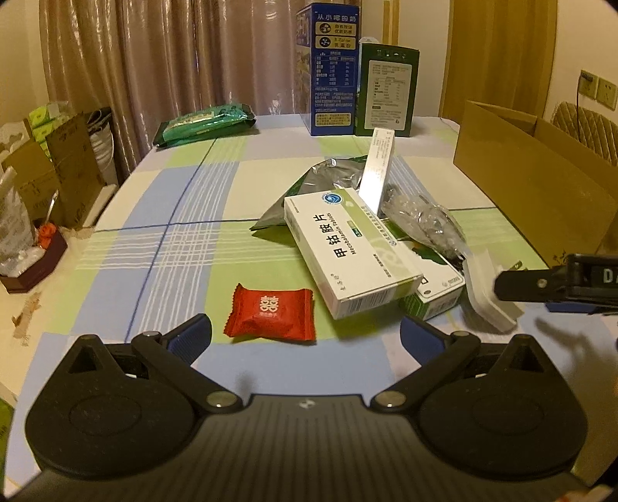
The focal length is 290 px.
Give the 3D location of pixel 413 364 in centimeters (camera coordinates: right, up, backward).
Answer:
(8.2, -9.1, -20.0)

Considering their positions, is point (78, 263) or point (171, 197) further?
point (171, 197)

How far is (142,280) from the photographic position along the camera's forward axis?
26.7 cm

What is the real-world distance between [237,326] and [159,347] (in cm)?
13.6

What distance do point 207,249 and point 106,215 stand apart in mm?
207

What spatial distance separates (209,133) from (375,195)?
41.3cm

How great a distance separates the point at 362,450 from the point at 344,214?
0.700 ft

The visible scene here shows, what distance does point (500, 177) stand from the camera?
0.355 metres

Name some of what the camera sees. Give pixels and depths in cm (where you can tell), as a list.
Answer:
- padded chair [587, 124]
- yellowish door [502, 54]: 58.5 cm
- red candy [270, 313]: 21.7 cm
- checked counter [162, 201]: 38.0 cm
- tabletop [193, 216]: 35.1 cm

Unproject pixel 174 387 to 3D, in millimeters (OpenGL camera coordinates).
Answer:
(-35, -37, -64)

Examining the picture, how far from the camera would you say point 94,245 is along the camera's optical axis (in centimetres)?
30.8

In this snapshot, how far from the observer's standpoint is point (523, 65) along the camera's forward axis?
23.82 inches

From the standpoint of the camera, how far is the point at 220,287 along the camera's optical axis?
0.265 metres

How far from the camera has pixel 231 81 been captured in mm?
1242

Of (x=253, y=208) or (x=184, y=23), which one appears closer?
(x=253, y=208)

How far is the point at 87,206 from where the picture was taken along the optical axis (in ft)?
3.091

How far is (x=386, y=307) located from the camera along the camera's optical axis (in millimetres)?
243

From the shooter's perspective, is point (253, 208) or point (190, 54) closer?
point (253, 208)
